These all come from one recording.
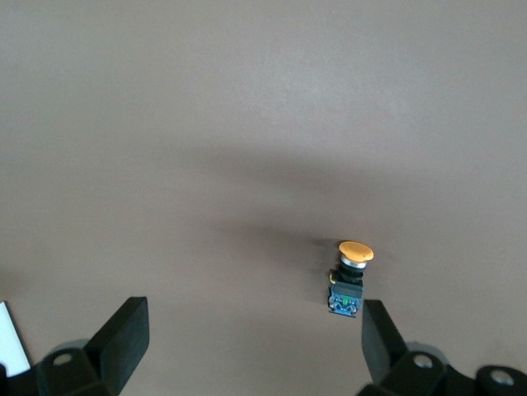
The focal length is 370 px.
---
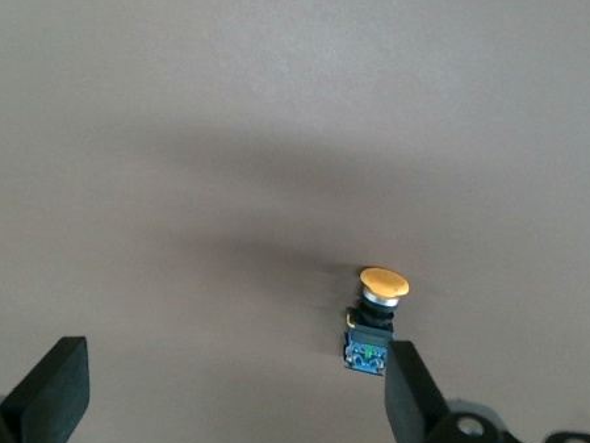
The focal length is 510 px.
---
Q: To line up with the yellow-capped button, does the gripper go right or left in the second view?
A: right
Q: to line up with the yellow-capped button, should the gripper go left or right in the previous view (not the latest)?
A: right
